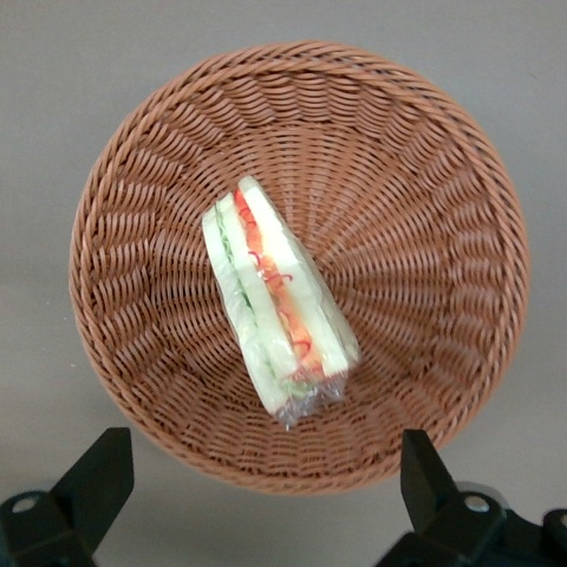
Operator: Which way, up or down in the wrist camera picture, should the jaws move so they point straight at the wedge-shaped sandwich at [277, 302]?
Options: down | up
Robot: up
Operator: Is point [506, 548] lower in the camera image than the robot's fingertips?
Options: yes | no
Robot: yes
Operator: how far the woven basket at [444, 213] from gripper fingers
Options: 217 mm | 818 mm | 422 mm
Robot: 217 mm
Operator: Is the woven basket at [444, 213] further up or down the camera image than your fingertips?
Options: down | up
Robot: up
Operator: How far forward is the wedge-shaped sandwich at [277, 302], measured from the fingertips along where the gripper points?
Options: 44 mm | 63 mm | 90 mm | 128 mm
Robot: 90 mm
